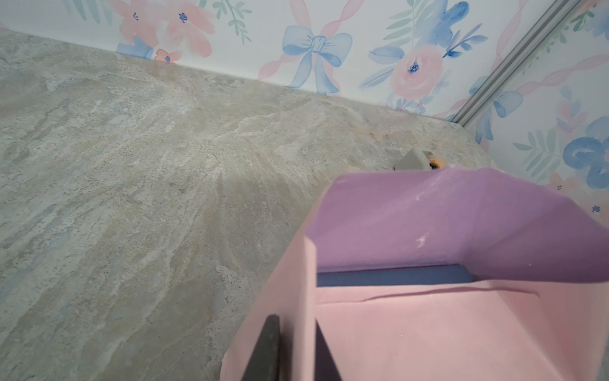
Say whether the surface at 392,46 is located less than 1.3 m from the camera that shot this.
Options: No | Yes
Yes

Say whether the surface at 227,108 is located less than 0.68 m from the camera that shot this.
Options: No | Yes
Yes

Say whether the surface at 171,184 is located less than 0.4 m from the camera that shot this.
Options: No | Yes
Yes

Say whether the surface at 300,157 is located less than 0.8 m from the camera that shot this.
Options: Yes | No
Yes

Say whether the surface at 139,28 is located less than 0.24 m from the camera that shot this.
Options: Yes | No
No

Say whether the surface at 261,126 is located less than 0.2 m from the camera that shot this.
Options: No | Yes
No

